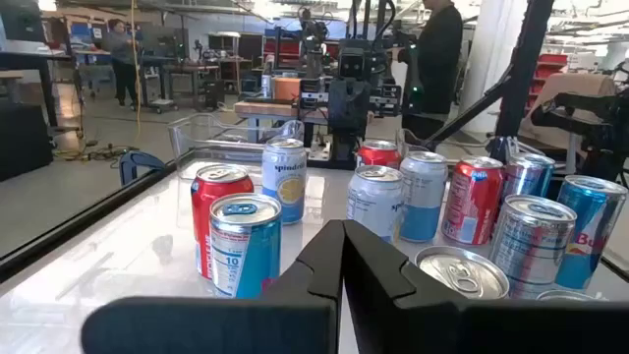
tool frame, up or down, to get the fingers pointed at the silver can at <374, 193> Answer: Down.
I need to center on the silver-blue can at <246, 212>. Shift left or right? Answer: Left.
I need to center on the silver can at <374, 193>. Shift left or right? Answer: Right.
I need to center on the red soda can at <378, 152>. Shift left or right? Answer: Right.
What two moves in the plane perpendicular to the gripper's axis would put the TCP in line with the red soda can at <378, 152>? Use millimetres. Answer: Right: 82 mm; down: 71 mm.
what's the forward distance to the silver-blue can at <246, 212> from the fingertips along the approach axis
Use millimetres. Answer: About 113 mm.
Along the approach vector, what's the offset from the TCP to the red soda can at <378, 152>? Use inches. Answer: About 14.6 in.
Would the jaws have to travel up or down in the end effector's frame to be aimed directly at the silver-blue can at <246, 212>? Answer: Down.
